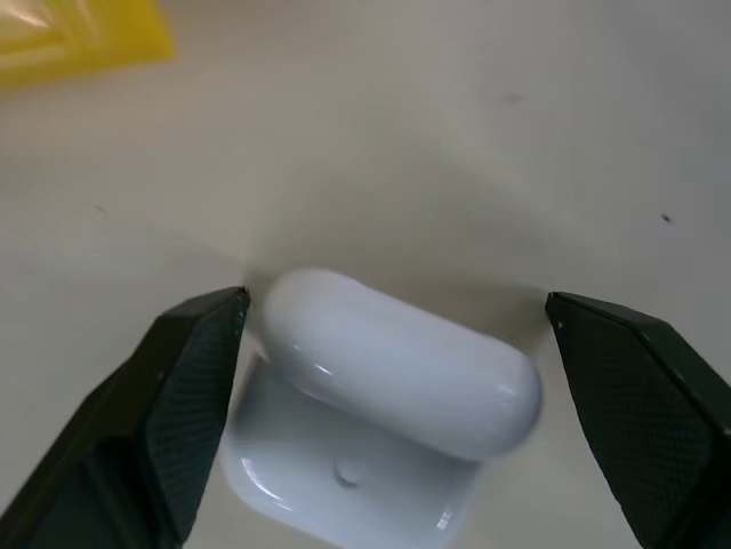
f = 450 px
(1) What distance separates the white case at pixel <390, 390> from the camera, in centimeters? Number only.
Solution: 7.6
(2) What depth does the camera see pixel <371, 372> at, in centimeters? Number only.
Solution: 7.6
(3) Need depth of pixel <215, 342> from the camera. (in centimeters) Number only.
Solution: 7.6
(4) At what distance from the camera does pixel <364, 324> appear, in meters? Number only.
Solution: 0.079
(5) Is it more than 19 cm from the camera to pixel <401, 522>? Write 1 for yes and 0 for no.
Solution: 0
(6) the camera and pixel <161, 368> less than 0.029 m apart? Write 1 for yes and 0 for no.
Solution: 0
